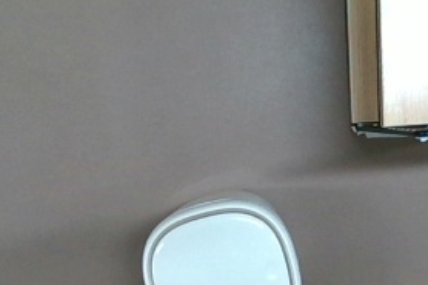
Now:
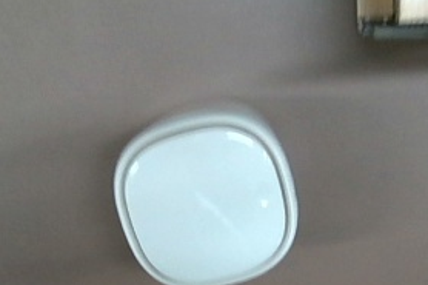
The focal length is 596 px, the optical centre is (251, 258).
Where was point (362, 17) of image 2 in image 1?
[355, 122]
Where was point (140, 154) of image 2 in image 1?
[166, 234]
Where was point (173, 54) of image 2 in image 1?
[194, 152]
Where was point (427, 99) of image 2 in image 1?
[414, 190]
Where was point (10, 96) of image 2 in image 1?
[52, 186]
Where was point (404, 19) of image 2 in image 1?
[387, 125]
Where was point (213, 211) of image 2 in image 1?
[227, 283]
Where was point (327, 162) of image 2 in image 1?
[327, 244]
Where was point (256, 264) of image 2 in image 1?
out of view
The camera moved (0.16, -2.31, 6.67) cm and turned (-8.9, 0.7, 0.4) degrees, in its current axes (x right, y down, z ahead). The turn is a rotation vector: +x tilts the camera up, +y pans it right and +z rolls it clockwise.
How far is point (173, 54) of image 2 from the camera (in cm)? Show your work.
Match in image 1: (194, 152)
Lens distortion: small
With the camera's turn undone = (194, 152) rotated by (8.9, -0.7, -0.4) degrees = (183, 53)
Disparity in x = 183 - 173 = 10 px
Pixels from centre = 183 - 251 = -68 px
Depth = (focal length * move right - pixels from centre * move ahead) / disparity = (596 * 0.16 - (-68) * 6.67) / 10 = (95.36 - (-453.56)) / 10 = 548.92 / 10 = 54.9 cm
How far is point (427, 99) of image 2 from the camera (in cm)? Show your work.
Match in image 1: (414, 190)
Lens distortion: small
With the camera's turn undone = (414, 190) rotated by (8.9, -0.7, -0.4) degrees = (410, 93)
Disparity in x = 410 - 427 = -17 px
Pixels from centre = 410 - 251 = 159 px
Depth = (focal length * move right - pixels from centre * move ahead) / disparity = (596 * 0.16 - 159 * 6.67) / (-17) = (95.36 - 1060.53) / (-17) = -965.17 / (-17) = 56.8 cm
